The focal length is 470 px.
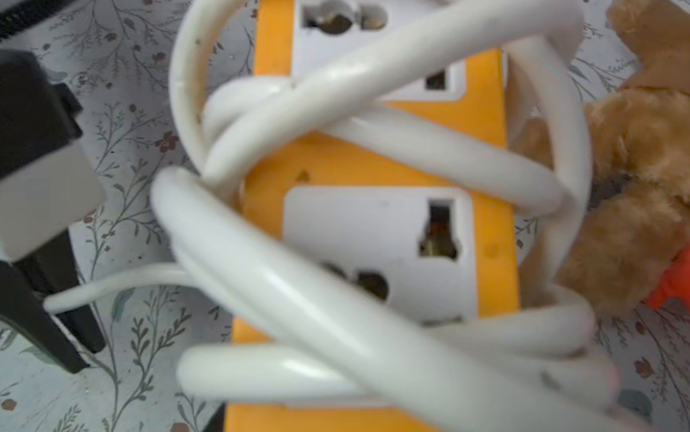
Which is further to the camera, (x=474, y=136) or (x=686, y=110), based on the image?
(x=686, y=110)

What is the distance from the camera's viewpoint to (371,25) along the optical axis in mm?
83

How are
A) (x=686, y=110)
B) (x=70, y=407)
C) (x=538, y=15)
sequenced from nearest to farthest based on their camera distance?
(x=538, y=15) → (x=686, y=110) → (x=70, y=407)

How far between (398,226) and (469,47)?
28 millimetres

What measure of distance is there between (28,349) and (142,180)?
0.419 feet

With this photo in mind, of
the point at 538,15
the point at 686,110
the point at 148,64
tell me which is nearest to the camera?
the point at 538,15

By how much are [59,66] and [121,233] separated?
190mm

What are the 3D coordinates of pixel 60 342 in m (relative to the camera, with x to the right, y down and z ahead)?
(-0.127, 0.051, 0.227)

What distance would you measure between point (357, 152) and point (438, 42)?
0.073 feet

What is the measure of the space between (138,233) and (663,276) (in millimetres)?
363

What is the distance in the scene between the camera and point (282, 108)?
0.227 ft

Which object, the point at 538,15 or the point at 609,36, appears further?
the point at 609,36

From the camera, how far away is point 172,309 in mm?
333

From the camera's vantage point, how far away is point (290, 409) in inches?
2.95

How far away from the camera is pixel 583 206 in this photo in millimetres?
83

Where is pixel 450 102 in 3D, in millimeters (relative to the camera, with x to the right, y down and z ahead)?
(19, -19, 79)

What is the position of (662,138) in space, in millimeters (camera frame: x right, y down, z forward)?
(205, -46, 285)

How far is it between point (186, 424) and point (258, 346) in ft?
0.857

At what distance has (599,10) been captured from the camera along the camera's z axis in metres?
0.469

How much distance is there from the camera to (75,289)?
0.213 m

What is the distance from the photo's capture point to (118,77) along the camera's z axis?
0.433 m

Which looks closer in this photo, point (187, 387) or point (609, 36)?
point (187, 387)

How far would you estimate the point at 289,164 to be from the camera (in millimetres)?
79
